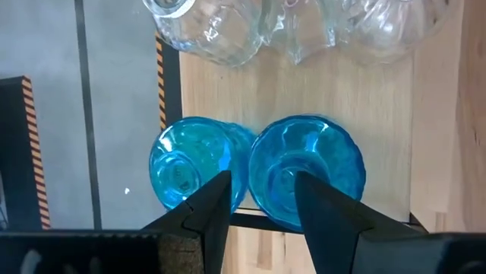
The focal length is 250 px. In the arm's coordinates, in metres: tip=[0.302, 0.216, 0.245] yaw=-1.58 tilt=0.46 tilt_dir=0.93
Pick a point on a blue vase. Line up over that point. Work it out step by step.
Blue vase: pixel (302, 144)
Spot straight below the gripper: (273, 176)
Error right in the picture ≈ 0.012 m
Error up in the picture ≈ 0.016 m
Picture right, in the arm's axes = (cos(yaw), sin(yaw)) = (cos(-1.58), sin(-1.58)) = (-0.009, -1.000)
Picture up, in the arm's axes = (-sin(yaw), cos(yaw)) = (1.000, -0.009)
Move = error right * picture right + error up * picture up = 0.012 * (-0.009, -1.000) + 0.016 * (1.000, -0.009) = (0.016, -0.012) m
New position = tip + move = (0.302, 0.216) + (0.016, -0.012) = (0.318, 0.204) m
Length of the move = sqrt(0.016^2 + (-0.012)^2) = 0.02000 m
Lined up before moving (within 0.02 m)? 0.02000 >= 0.02, so no
